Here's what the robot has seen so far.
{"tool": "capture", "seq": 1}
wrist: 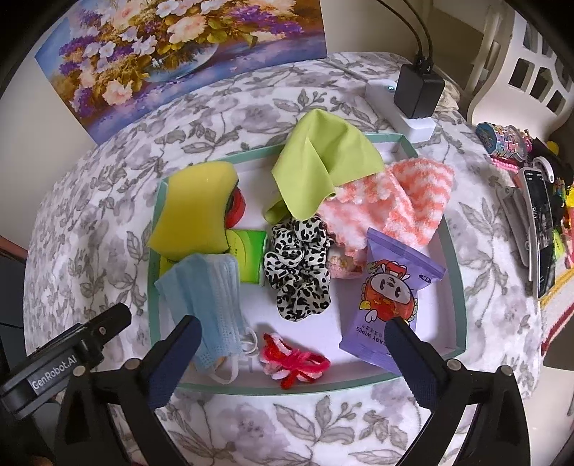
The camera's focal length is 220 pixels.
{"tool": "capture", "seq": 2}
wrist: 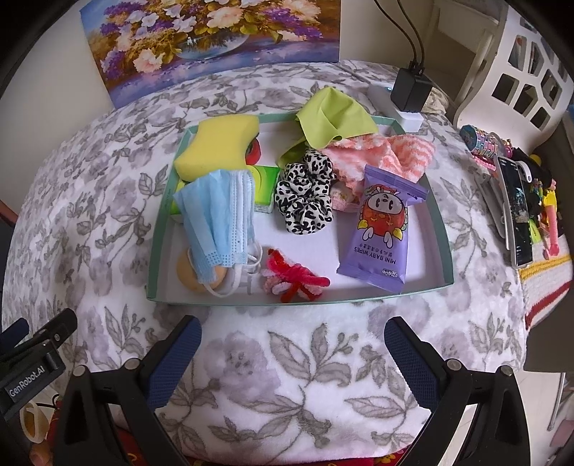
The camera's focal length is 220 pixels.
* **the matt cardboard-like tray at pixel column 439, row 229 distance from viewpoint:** 0.194 m
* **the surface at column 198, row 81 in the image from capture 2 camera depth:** 0.353 m
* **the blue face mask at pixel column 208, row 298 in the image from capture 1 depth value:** 0.158 m
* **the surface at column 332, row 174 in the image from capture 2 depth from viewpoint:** 0.195 m
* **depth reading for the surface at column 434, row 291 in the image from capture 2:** 0.196 m
